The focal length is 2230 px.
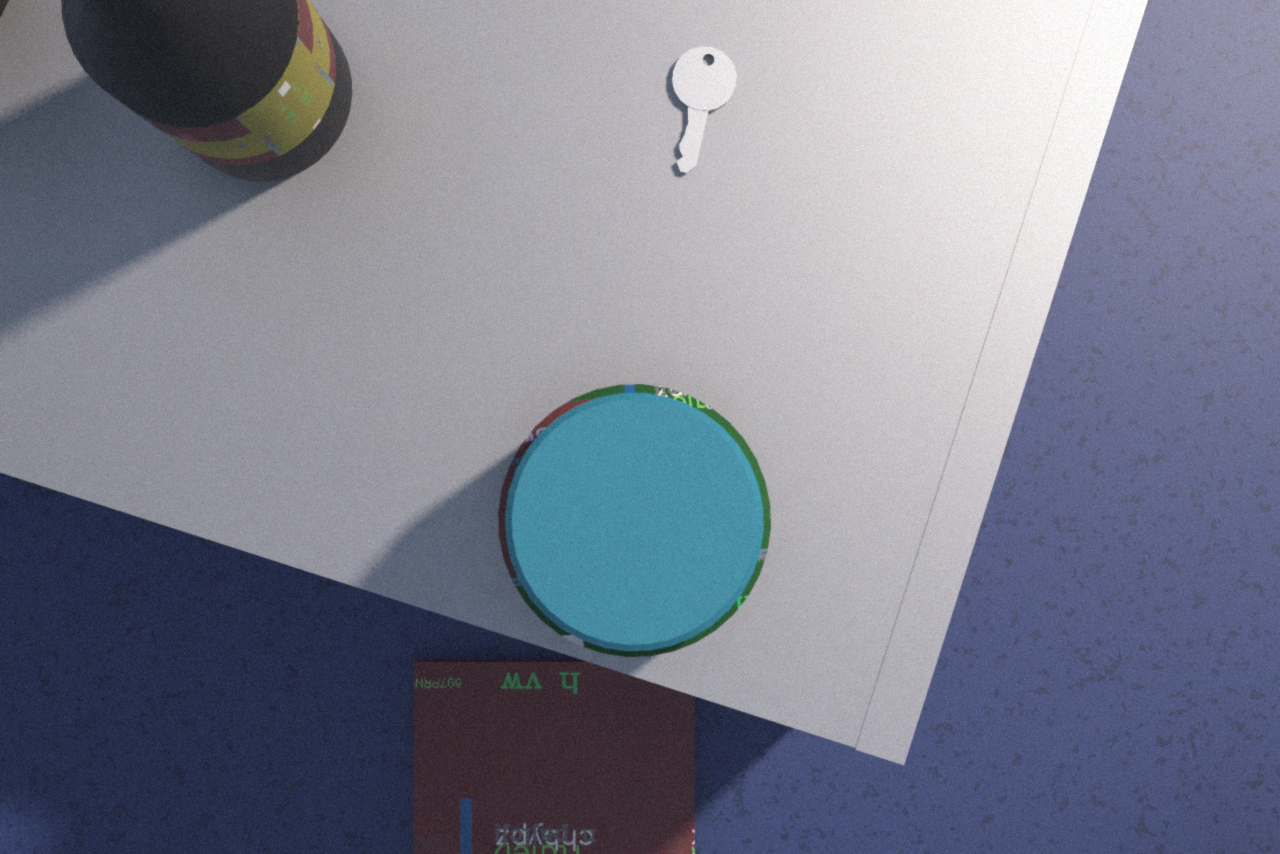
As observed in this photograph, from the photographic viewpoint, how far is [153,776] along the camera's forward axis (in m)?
0.98

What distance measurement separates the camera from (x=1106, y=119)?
73.2 cm

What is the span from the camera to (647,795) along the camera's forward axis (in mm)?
970

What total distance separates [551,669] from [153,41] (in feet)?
1.53

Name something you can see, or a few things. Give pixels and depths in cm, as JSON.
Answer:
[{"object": "jar", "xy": [634, 520], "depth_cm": 63.5}]

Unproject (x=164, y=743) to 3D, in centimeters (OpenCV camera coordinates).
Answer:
(-21.0, 14.0, 98.3)

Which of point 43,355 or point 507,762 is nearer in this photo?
point 43,355

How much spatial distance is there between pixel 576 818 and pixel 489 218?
0.34m

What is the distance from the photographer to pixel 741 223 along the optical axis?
2.400ft

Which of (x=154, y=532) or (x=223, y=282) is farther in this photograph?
(x=154, y=532)

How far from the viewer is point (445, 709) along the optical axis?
0.97 m

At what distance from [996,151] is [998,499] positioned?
0.28 m

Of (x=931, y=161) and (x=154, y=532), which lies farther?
(x=154, y=532)

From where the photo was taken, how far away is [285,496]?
73.0cm

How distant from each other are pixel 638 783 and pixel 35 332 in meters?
0.36

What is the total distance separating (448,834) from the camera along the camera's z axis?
3.181ft

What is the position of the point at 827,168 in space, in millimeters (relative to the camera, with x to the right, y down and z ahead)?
(62, -85, 732)

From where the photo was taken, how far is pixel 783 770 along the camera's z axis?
0.98 metres
